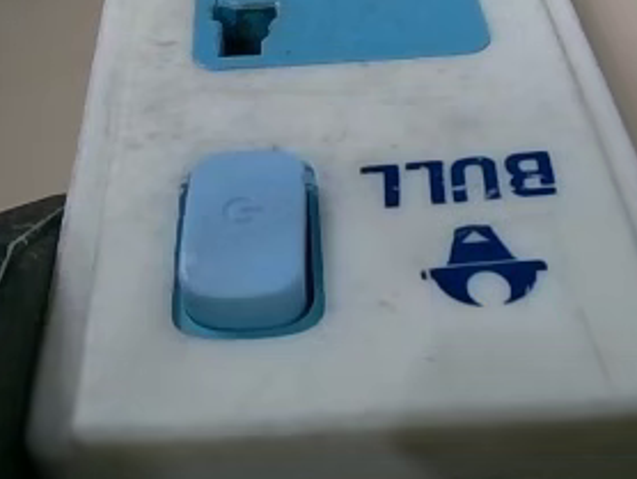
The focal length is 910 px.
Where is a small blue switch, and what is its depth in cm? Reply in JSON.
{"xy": [241, 269], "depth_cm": 7.0}
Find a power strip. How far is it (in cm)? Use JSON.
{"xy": [374, 326], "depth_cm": 6.9}
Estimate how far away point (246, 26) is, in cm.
10.0
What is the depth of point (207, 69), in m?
0.092
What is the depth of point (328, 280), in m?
0.072
